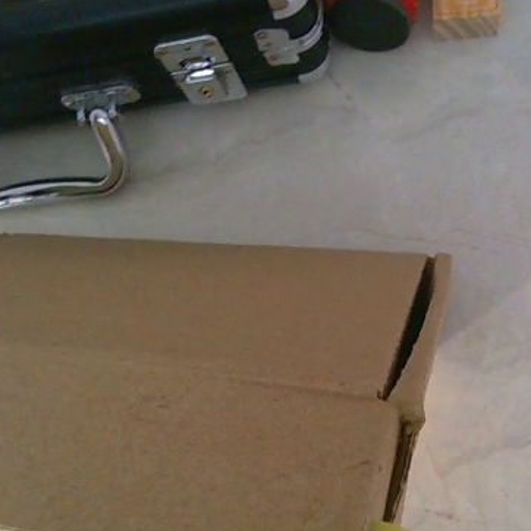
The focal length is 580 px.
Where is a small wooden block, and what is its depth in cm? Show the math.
Position in the image: (467, 12)
Edge pixels: (434, 13), (500, 13)
Apparent span = 500 - 434 = 66 px
True span ≈ 2.8 cm
Distance from the camera = focal length · true span / apparent span = 580 · 2.8 / 66 = 24.6 cm
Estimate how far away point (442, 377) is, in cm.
23.8
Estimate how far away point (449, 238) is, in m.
0.25
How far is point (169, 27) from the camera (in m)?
0.22
